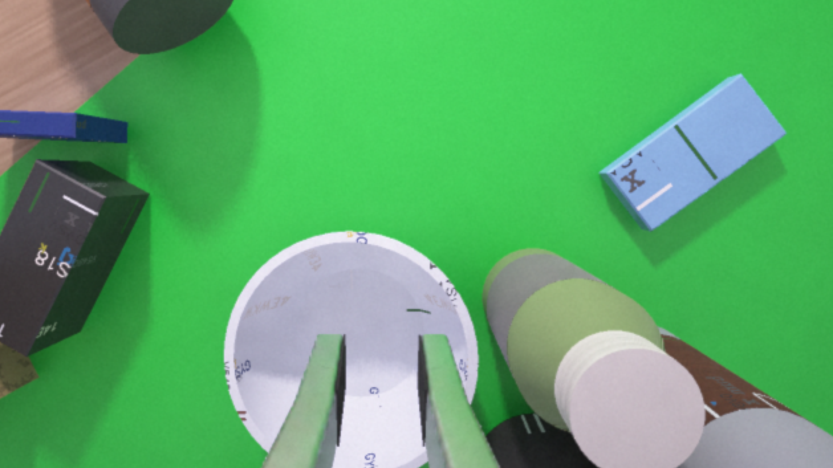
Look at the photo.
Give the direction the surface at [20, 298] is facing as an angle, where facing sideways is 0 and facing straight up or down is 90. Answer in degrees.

90°

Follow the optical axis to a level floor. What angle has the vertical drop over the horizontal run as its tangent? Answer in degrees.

83°

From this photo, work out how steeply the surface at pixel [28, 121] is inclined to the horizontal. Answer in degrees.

0°

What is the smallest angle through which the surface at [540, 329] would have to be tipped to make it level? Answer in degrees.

67°

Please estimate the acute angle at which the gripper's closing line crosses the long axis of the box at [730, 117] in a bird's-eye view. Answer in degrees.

38°

